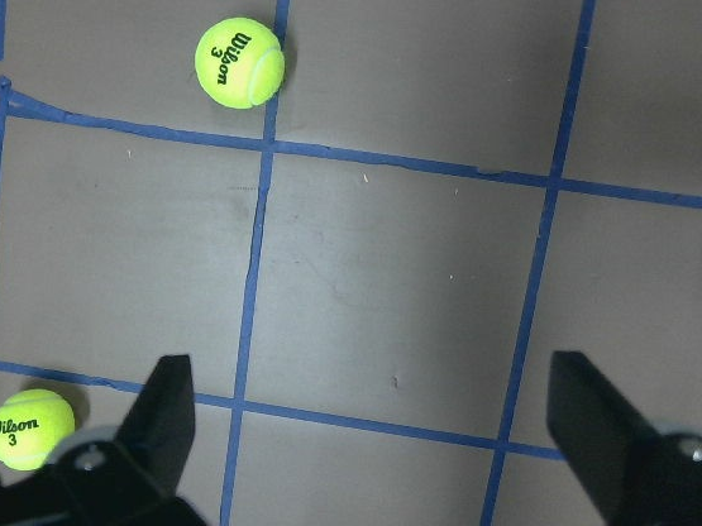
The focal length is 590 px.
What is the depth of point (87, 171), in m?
0.51
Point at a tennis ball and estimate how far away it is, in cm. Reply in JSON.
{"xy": [237, 58], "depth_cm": 42.2}
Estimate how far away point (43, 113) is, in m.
0.50
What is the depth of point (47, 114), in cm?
50.3
